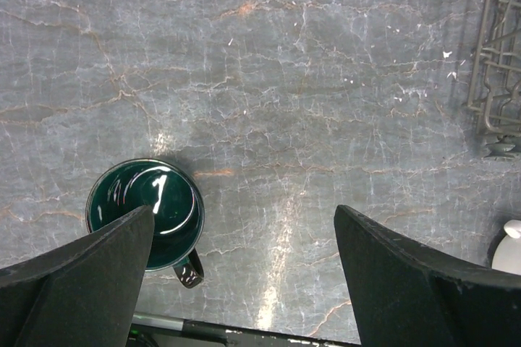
Q1. Which word, left or right, makes 'the green mug at (147, 182) is not to the ___ of the gripper' false from the camera's view?
(a) left
(b) right
A1. a

Q2. Is the right half of the image free of the part of the dish rack at (508, 99)?
(a) yes
(b) no
A2. b

